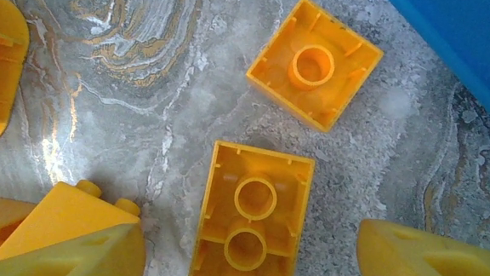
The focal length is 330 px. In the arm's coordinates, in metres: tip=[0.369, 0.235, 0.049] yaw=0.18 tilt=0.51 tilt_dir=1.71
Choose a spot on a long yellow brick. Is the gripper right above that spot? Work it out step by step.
Long yellow brick: at (248, 235)
Spot straight below the gripper: (250, 227)
Offset right in the picture ≈ -0.001 m
Offset up in the picture ≈ -0.004 m
Picture right, in the arm's axes = (cos(yaw), sin(yaw)) = (cos(0.18), sin(0.18)) = (0.984, 0.179)
Picture up, in the arm's axes = (-sin(yaw), cos(yaw)) = (-0.179, 0.984)
Move = offset right * picture right + offset up * picture up = -0.001 * (0.984, 0.179) + (-0.004) * (-0.179, 0.984) = (0.000, -0.004) m
Target = tip + move = (0.369, 0.235) + (0.000, -0.004) = (0.369, 0.231) m
Distance to move = sqrt(0.000^2 + (-0.004)^2) = 0.004 m
Lined up (within 0.02 m)? 0.004 < 0.02, so yes
